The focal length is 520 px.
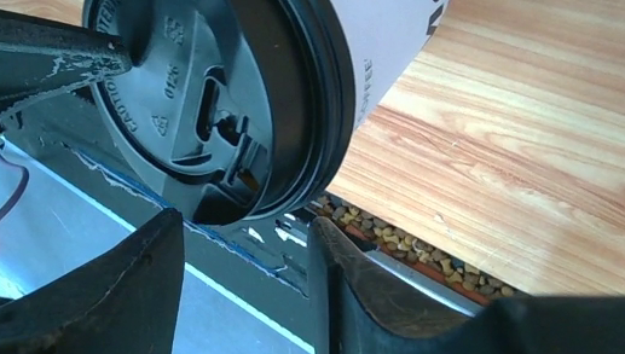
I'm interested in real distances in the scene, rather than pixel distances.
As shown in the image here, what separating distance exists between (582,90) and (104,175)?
373mm

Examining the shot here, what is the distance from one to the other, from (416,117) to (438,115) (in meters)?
0.011

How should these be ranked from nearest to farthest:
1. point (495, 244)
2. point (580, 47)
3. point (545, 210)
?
point (580, 47) < point (545, 210) < point (495, 244)

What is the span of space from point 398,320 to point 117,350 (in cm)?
4.5

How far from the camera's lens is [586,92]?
200 mm

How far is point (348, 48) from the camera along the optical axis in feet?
0.396

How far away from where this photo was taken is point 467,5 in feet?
0.676

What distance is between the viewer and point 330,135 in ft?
0.406

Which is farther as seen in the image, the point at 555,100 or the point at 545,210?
the point at 545,210

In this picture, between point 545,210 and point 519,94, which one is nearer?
point 519,94

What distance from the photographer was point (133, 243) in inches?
4.40

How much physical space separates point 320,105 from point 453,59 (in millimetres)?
120

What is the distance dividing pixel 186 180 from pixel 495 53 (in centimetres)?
13.4

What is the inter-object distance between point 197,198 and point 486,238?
0.164m

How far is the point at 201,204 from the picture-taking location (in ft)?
0.485

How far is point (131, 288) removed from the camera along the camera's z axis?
90mm

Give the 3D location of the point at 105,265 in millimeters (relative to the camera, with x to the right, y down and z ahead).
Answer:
(-40, 17, 97)

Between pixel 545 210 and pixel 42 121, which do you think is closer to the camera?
pixel 545 210

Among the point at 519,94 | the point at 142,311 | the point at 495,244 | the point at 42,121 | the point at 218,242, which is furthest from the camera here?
the point at 42,121

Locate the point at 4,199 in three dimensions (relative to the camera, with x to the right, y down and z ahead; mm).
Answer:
(-408, 31, 650)

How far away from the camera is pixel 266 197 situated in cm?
12.9

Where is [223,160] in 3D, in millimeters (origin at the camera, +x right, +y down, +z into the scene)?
(-24, -5, 137)

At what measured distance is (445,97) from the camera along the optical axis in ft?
0.761
